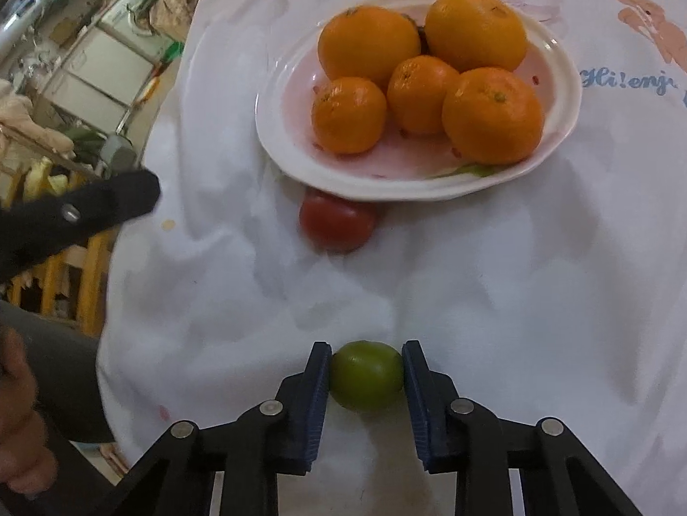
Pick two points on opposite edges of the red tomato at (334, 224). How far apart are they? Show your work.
True span ~ 3.7 cm
Edges: (299, 215), (372, 234)
Span in the image = sqrt((372 - 299)**2 + (234 - 215)**2) = 75 px
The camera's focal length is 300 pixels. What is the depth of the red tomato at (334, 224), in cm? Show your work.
Distance = focal length * true span / span in the image = 300 * 3.7 / 75 = 14.8 cm
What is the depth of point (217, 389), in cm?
14.2
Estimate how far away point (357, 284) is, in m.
0.145
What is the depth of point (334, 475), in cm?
12.0
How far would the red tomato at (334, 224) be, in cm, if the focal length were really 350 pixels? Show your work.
Distance = focal length * true span / span in the image = 350 * 3.7 / 75 = 17.3 cm
